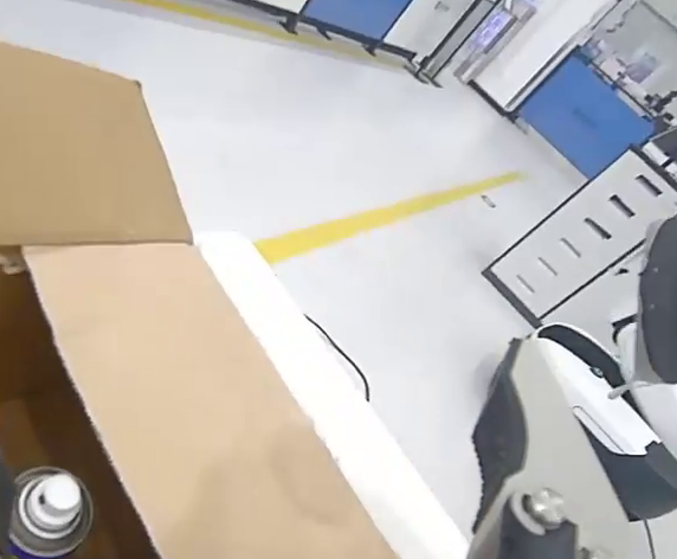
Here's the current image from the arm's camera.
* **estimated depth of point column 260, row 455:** 0.9 ft
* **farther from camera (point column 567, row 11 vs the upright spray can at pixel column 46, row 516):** Point column 567, row 11
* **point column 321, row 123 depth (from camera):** 9.9 ft
